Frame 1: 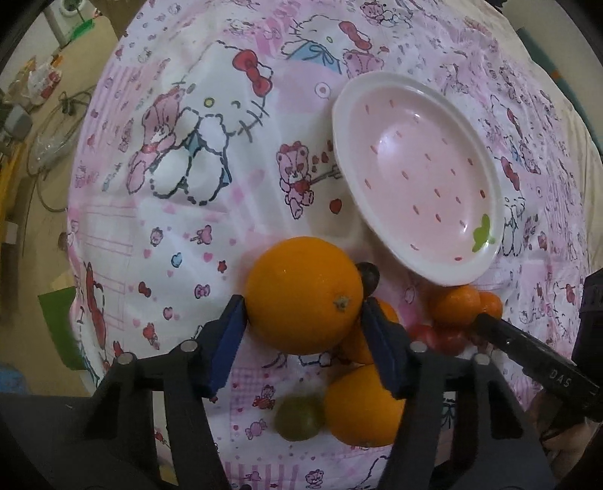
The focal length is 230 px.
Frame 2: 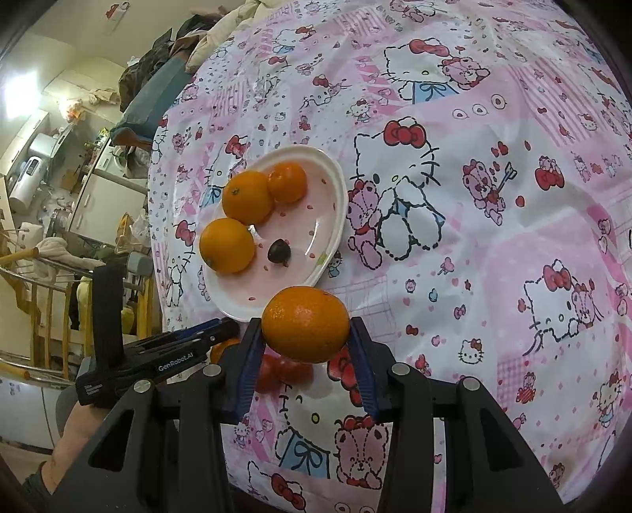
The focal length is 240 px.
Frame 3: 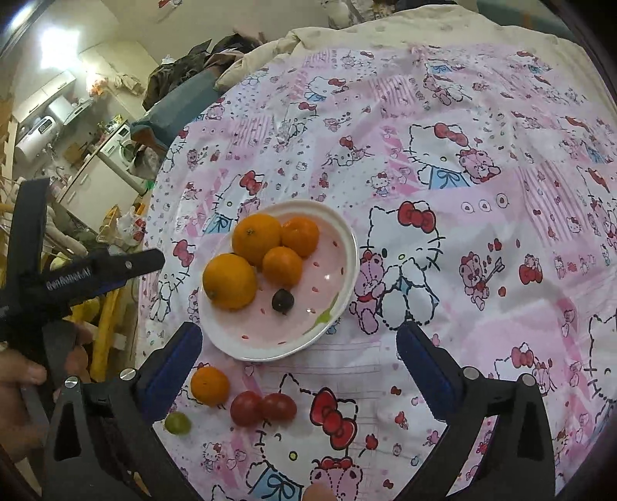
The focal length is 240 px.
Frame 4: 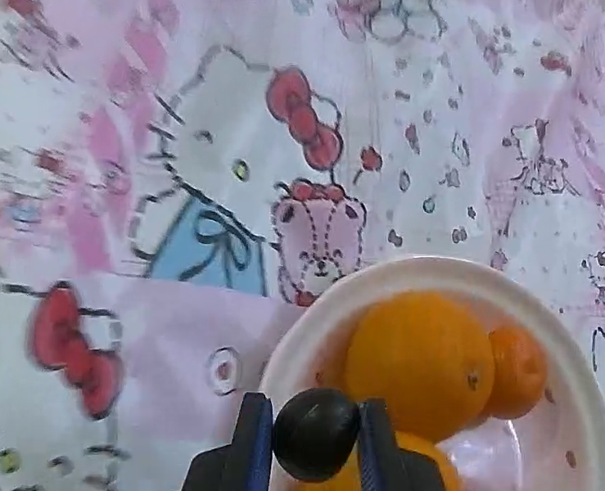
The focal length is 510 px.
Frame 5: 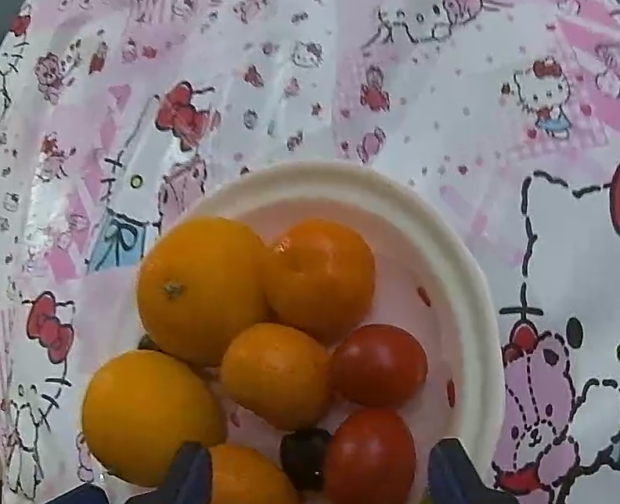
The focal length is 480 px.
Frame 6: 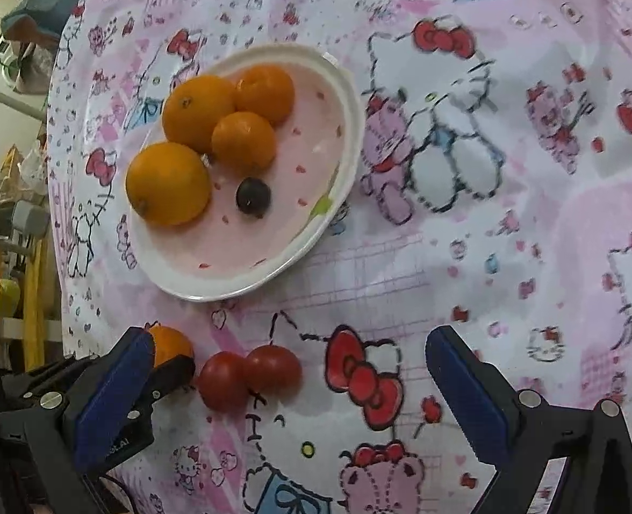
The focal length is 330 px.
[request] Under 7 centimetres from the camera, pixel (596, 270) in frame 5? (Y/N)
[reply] N.
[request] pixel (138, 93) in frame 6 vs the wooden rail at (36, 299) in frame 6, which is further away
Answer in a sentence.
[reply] The wooden rail at (36, 299) in frame 6, it's more distant.
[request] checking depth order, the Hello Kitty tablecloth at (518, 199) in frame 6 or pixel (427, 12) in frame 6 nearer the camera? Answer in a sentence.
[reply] The Hello Kitty tablecloth at (518, 199) in frame 6 is the nearer one.
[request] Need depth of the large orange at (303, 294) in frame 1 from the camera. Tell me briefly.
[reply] About 9.9 centimetres from the camera.
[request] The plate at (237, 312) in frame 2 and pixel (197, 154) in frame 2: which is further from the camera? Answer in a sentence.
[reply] My answer is pixel (197, 154) in frame 2.
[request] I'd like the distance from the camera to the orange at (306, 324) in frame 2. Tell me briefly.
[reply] Approximately 9.8 centimetres.
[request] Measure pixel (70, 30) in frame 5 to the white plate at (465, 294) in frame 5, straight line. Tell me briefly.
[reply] approx 43.5 centimetres
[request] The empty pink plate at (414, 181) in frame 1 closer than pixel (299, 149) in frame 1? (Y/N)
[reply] N.
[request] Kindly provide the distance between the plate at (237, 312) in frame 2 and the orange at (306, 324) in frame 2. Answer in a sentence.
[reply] It comes to 15.0 centimetres.
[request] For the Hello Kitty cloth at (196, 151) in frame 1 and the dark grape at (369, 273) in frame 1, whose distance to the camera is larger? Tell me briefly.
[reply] Probably the dark grape.
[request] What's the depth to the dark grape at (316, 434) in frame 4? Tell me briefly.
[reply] Estimated at 11.2 centimetres.
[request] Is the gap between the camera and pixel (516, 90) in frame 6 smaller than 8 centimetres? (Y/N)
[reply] N.
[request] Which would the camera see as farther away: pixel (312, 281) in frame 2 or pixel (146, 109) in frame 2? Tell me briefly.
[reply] Looks like pixel (146, 109) in frame 2.
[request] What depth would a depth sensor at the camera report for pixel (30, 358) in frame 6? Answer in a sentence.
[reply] The camera is 97.8 centimetres from pixel (30, 358) in frame 6.
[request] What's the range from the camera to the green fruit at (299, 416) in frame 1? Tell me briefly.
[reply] About 11.0 centimetres.
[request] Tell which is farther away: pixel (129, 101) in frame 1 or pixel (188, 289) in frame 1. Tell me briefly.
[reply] Pixel (129, 101) in frame 1.
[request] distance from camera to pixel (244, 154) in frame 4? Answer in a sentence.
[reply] The camera is 22.8 centimetres from pixel (244, 154) in frame 4.
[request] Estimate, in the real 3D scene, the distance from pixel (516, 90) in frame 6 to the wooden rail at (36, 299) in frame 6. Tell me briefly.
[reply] About 159.0 centimetres apart.
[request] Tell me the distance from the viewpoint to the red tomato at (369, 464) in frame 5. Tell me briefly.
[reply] Around 13.8 centimetres.
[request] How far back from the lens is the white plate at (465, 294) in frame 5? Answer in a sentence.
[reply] Its depth is about 14.9 centimetres.
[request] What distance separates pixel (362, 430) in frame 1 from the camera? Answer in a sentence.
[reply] I'd say 9.2 centimetres.
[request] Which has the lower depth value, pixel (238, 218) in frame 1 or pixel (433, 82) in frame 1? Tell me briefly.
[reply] Closer: pixel (238, 218) in frame 1
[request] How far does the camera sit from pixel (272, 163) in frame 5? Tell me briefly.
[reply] Around 23.2 centimetres.
